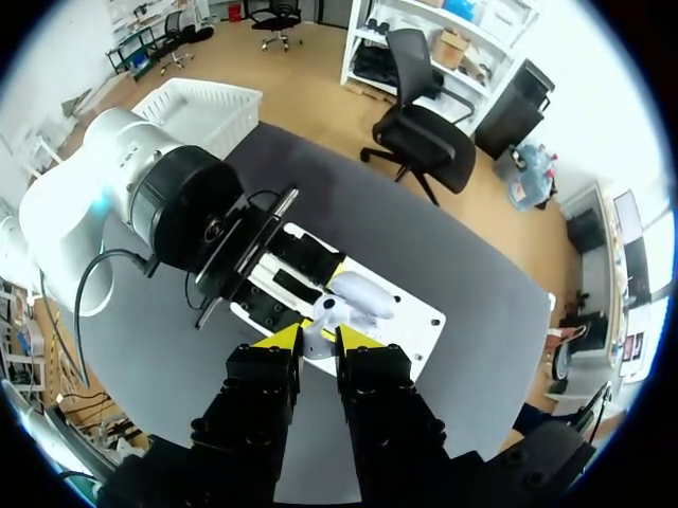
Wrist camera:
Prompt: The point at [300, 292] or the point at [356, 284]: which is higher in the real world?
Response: the point at [356, 284]

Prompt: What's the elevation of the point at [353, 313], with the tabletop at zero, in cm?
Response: 17.6 cm

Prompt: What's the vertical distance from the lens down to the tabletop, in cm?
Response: 32.5 cm

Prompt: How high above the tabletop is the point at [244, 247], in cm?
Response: 17.9 cm

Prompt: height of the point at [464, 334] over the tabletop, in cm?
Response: 0.0 cm

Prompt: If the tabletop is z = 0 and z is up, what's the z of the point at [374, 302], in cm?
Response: 18.5 cm

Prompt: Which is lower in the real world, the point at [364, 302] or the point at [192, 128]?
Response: the point at [192, 128]

